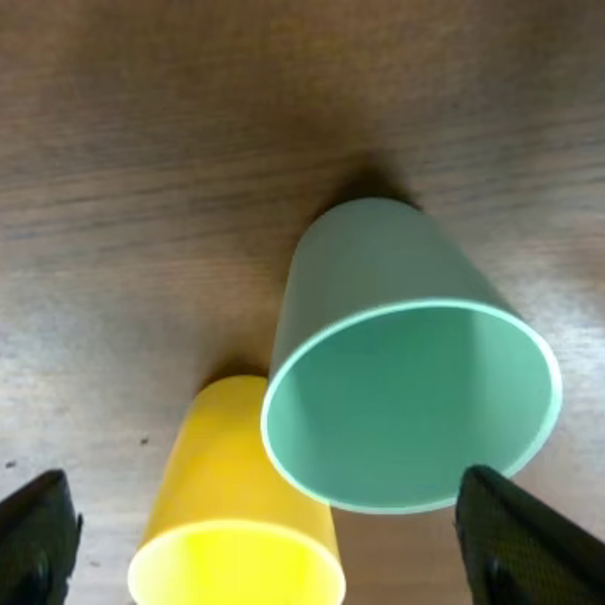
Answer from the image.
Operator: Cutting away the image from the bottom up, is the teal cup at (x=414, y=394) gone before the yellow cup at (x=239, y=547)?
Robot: No.
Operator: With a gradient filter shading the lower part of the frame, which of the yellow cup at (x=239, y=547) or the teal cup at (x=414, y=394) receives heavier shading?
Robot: The yellow cup.
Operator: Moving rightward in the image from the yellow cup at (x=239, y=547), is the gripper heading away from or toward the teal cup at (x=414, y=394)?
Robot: Toward.
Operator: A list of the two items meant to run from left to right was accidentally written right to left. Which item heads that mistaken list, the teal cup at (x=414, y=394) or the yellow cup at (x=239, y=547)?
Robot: The teal cup.
